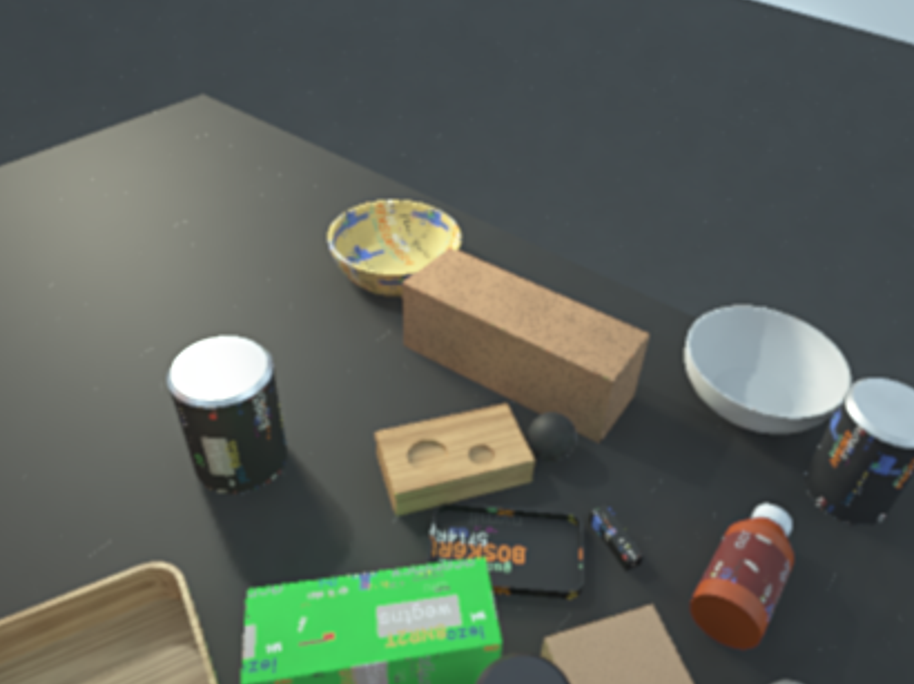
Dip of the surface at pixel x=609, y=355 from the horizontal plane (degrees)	0 deg
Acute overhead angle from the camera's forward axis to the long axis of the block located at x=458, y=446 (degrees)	71 deg
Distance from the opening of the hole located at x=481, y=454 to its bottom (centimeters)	0.6 cm
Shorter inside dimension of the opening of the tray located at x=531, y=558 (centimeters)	6.7 cm
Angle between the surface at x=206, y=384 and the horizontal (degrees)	0 deg
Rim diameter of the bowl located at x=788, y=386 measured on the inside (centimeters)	15.1 cm
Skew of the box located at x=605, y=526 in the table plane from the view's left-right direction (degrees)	65 deg
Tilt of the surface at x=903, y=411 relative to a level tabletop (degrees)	0 deg
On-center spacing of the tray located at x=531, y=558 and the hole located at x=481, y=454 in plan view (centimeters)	7.8 cm
